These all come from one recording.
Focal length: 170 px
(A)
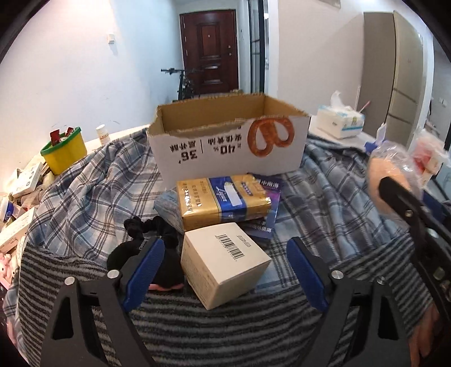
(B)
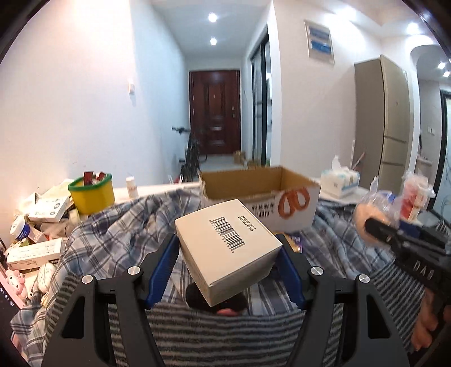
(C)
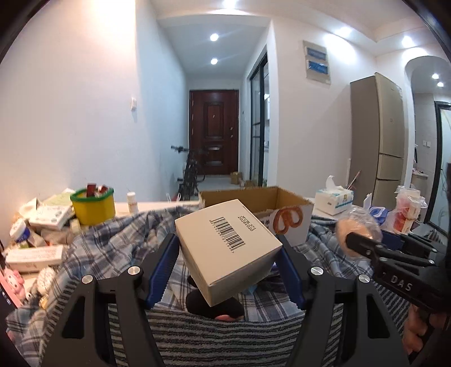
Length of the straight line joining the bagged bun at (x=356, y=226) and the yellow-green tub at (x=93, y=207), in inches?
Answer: roughly 21.4 inches
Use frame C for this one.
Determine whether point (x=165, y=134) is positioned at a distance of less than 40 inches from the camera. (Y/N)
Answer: N
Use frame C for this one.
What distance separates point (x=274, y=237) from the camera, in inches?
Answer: Depth: 3.9 inches.
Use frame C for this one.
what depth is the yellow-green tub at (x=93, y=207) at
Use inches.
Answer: About 14.3 inches.
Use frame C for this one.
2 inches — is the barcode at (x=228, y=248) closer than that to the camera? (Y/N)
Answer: N
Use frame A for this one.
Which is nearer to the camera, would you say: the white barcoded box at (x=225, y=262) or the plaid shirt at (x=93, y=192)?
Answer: The white barcoded box.
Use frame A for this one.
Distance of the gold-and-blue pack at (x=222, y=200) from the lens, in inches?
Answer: The depth is 6.3 inches.
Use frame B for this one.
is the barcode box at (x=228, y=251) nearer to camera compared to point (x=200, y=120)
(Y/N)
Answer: Y
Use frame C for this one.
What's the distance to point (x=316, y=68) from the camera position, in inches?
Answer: Its depth is about 50.6 inches.
